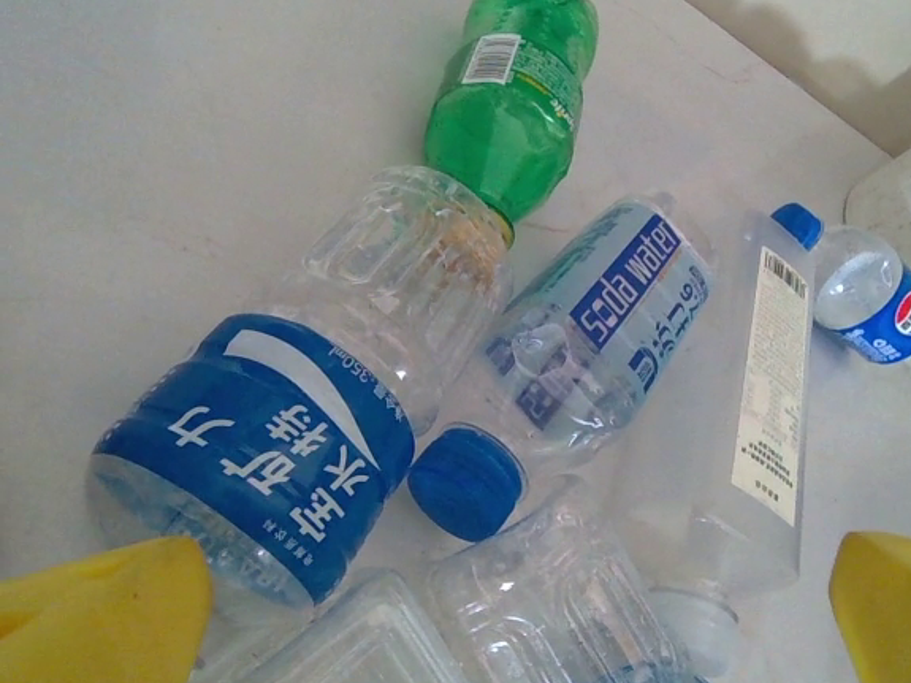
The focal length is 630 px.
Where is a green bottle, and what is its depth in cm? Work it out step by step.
Position in the image: (504, 114)
Endpoints: (447, 71), (578, 118)
Span in pixels = √((578 - 447)² + (118 - 71)²) = 139 px
Actual span ≈ 5.5 cm
Depth = focal length × actual span / span in pixels = 630 × 5.5 / 139 = 24.9 cm
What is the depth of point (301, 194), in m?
0.230
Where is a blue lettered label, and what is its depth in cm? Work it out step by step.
Position in the image: (273, 423)
Endpoints: (173, 369), (379, 509)
Span in pixels = √((379 - 173)² + (509 - 369)²) = 249 px
Actual span ≈ 5.7 cm
Depth = focal length × actual span / span in pixels = 630 × 5.7 / 249 = 14.4 cm
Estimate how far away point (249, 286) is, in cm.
20.5
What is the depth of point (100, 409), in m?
0.169
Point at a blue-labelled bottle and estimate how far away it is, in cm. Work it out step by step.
Position in the image: (575, 352)
Endpoints: (504, 312), (622, 426)
Span in pixels = √((622 - 504)² + (426 - 312)²) = 164 px
Actual span ≈ 5.3 cm
Depth = focal length × actual span / span in pixels = 630 × 5.3 / 164 = 20.4 cm
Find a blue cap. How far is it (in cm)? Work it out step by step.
Position in the image: (466, 482)
Endpoints: (427, 448), (507, 515)
Span in pixels = √((507 - 427)² + (515 - 448)²) = 104 px
Actual span ≈ 3.0 cm
Depth = focal length × actual span / span in pixels = 630 × 3.0 / 104 = 18.2 cm
